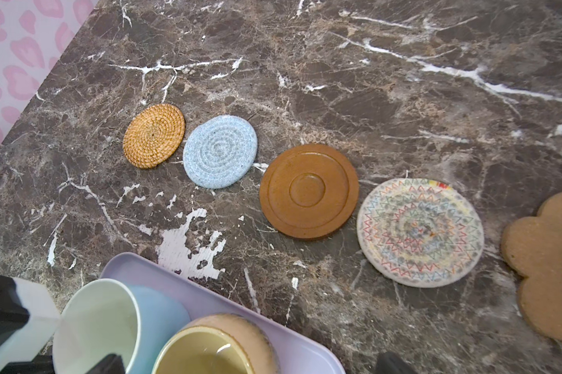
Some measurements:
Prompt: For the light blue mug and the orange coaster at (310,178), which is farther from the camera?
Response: The orange coaster

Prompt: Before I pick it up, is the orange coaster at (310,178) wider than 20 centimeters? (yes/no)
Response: No

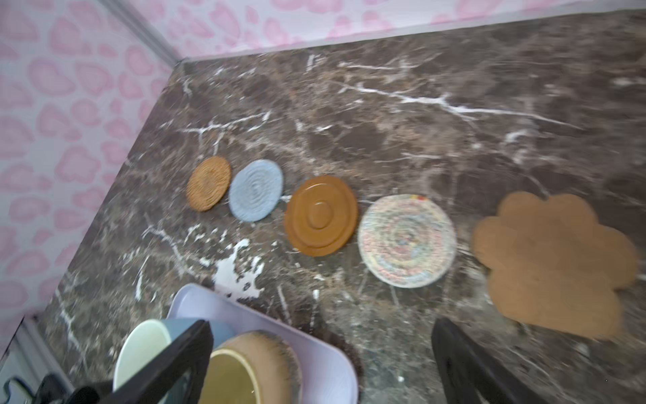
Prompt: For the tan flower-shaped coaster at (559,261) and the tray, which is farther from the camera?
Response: The tray

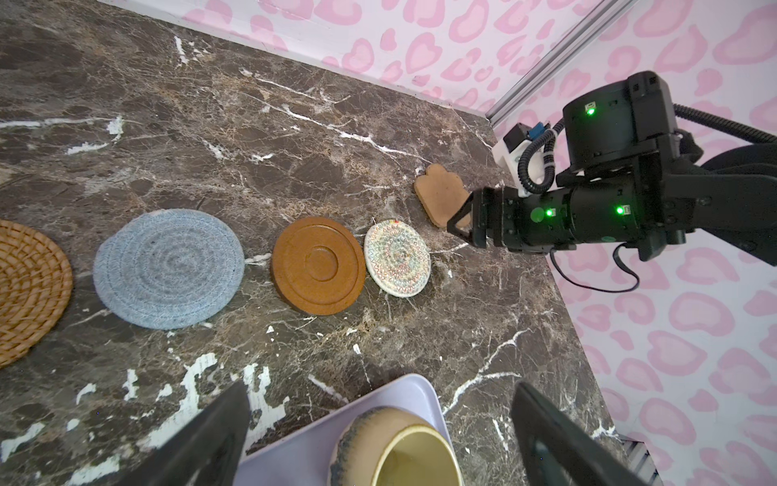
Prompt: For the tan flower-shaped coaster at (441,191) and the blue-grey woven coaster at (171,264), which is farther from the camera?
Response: The tan flower-shaped coaster

